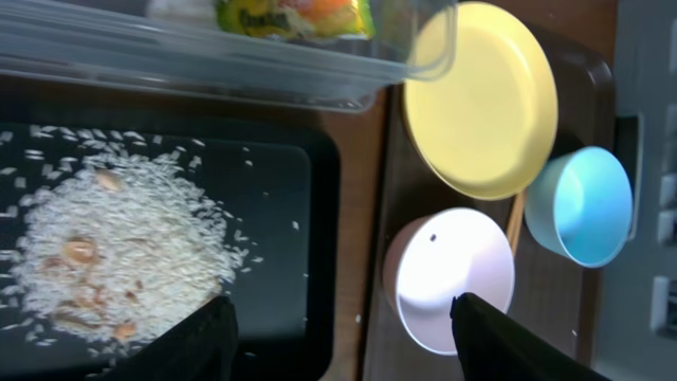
The z-distance from the camera to the point at x=625, y=223 is 14.1 inches.
In camera coordinates, the point at x=367, y=365 has a depth of 11.9 inches.
Along the camera's viewing axis, the point at x=186, y=360 is 2.9 inches out.
